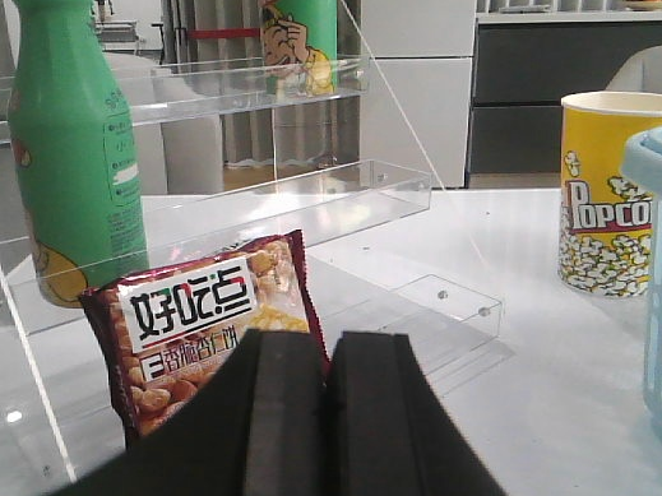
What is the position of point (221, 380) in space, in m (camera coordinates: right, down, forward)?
(-0.017, 0.020, 0.095)

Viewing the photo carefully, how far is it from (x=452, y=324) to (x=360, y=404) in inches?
18.85

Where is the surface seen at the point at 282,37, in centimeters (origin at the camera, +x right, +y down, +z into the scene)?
(-4.0, -17.5, 51.6)

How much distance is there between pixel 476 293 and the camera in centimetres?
60.8

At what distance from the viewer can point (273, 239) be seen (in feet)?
1.325

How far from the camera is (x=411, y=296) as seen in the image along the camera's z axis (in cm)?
61.0

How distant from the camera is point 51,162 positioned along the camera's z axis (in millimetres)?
342

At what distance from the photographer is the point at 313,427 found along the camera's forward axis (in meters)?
0.086

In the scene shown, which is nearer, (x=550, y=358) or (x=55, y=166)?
(x=55, y=166)

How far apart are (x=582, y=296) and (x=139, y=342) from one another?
16.90 inches

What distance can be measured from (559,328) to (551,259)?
0.156 meters

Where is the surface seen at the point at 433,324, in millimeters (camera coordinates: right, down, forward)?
(90, 68, 555)

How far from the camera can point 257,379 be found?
95 millimetres

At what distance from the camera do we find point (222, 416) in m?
0.086

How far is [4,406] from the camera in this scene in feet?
1.492

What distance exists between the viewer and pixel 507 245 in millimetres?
727

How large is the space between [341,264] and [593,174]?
27.0 cm

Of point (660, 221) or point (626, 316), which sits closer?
point (660, 221)

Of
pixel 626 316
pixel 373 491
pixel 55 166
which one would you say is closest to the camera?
pixel 373 491

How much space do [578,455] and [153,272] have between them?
0.283 metres

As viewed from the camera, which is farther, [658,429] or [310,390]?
[658,429]

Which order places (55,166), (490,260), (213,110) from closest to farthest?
1. (55,166)
2. (213,110)
3. (490,260)

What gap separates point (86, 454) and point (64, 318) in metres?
0.101
